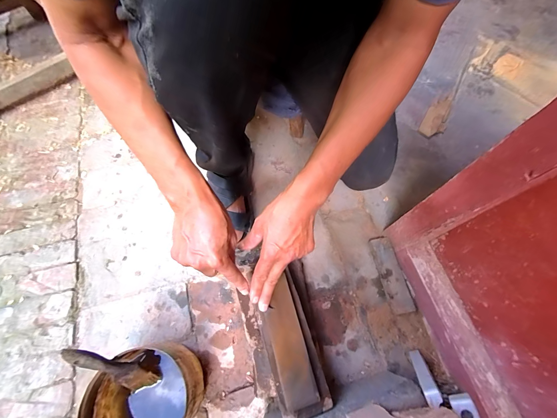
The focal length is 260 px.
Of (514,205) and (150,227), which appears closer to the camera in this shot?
(514,205)

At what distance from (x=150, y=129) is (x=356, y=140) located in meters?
0.27

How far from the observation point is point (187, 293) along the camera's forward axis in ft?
1.81

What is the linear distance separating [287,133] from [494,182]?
0.51 m

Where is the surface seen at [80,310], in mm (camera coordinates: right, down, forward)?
(-417, 213, 537)

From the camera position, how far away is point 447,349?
490mm

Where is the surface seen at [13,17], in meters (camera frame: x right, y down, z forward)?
(-0.933, -0.674, 0.898)

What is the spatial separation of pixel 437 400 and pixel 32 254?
2.704 feet

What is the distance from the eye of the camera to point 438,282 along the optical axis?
521 millimetres

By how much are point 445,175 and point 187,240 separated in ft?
2.22

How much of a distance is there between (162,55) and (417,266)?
22.14 inches

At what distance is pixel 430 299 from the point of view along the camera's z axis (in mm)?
511

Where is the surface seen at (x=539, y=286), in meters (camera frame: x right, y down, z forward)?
(0.373, 0.110, 0.364)

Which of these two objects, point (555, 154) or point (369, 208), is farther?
point (369, 208)

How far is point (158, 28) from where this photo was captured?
0.18m

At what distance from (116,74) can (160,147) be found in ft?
0.31

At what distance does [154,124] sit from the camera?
1.043 feet

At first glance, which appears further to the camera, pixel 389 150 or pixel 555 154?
pixel 389 150

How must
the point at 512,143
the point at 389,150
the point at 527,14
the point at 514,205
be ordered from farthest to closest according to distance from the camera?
the point at 527,14, the point at 389,150, the point at 514,205, the point at 512,143

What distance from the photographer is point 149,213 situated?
0.63m

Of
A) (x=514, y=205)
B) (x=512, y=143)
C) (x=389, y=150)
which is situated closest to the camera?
(x=512, y=143)

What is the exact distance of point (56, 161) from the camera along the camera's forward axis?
2.225 ft

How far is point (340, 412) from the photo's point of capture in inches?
15.25
